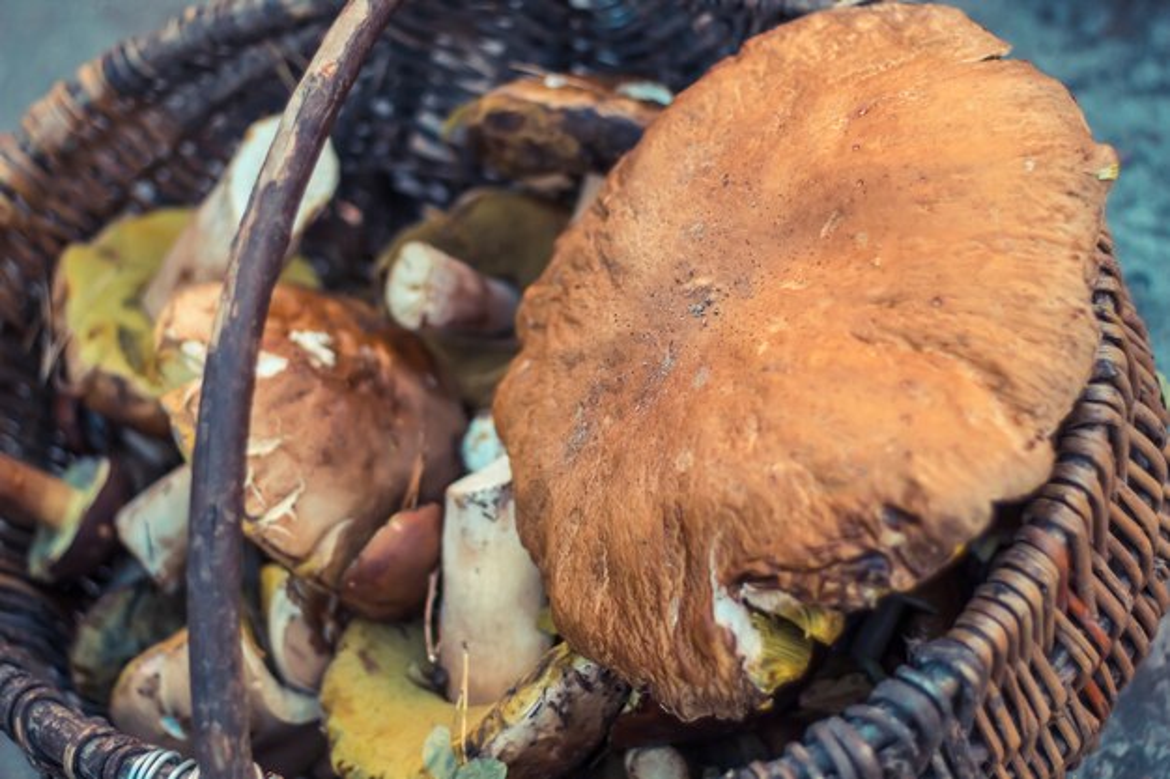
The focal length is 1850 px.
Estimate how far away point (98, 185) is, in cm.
64.9
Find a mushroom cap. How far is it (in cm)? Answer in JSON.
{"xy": [326, 423], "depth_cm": 54.3}
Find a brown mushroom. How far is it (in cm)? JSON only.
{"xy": [135, 273], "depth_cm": 64.2}
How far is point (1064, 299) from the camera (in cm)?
42.6
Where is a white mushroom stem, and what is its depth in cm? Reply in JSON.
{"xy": [486, 589], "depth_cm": 52.8}
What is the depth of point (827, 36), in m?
0.498
